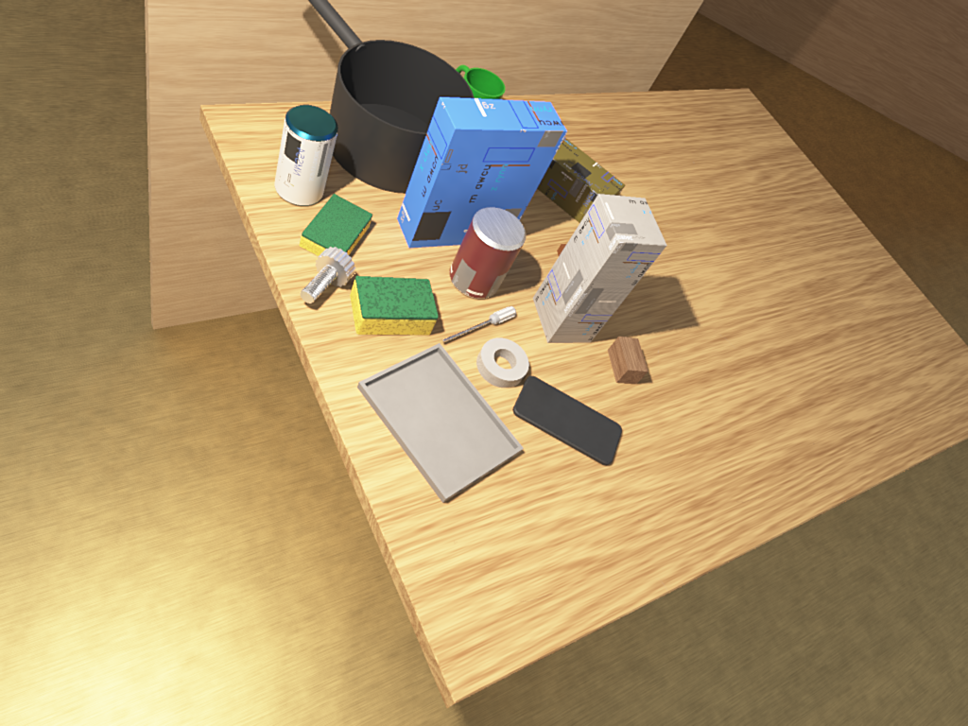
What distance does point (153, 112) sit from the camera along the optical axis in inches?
51.80

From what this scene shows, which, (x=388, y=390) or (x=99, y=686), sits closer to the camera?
(x=388, y=390)

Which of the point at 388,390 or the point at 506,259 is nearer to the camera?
the point at 388,390

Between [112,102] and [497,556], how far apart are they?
6.605 feet

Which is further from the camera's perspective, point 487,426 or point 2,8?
point 2,8

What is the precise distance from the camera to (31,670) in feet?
4.47

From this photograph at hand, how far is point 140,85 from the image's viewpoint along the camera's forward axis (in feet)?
7.42

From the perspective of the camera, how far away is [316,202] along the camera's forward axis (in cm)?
101.8

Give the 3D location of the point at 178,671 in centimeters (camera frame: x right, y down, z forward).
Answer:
(-59.6, 60.1, 144.2)

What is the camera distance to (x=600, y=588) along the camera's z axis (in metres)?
0.85

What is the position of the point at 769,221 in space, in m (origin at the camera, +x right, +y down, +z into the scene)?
(0.533, -0.265, 1.386)

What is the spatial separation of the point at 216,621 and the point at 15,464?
0.54m

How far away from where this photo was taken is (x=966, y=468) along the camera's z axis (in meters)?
2.60

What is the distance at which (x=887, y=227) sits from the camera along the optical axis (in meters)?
3.34

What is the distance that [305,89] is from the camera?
4.666 ft

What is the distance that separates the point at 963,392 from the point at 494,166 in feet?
3.10

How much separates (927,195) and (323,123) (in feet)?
11.99

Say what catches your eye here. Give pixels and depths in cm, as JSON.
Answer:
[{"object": "box", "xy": [597, 268], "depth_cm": 90.7}, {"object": "bolt", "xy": [329, 273], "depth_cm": 92.1}]
